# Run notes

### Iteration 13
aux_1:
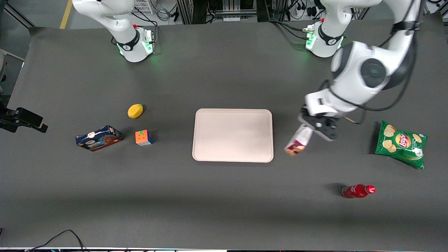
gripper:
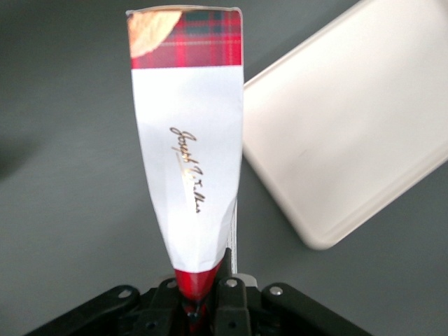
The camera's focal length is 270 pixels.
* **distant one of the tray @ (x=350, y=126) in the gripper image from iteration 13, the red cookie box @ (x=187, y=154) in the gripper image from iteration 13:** the tray

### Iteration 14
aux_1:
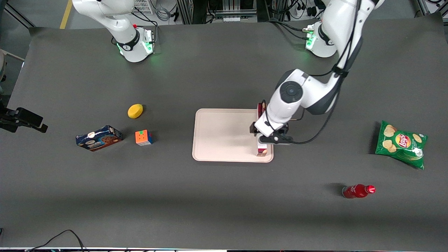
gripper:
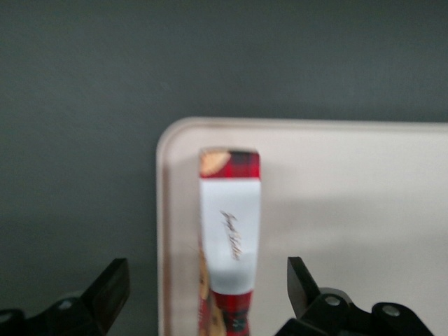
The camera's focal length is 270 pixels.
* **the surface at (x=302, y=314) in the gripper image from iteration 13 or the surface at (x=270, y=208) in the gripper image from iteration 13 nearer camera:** the surface at (x=302, y=314) in the gripper image from iteration 13
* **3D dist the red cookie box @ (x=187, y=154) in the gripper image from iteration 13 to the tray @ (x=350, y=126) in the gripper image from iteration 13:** 13.5 inches
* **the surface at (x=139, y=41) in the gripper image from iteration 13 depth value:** 3.5 inches
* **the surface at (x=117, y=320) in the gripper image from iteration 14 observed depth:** 8.3 inches
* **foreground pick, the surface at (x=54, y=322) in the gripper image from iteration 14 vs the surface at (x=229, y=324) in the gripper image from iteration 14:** the surface at (x=54, y=322) in the gripper image from iteration 14
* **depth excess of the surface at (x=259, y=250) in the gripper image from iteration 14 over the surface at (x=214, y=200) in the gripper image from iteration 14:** 2.6 inches
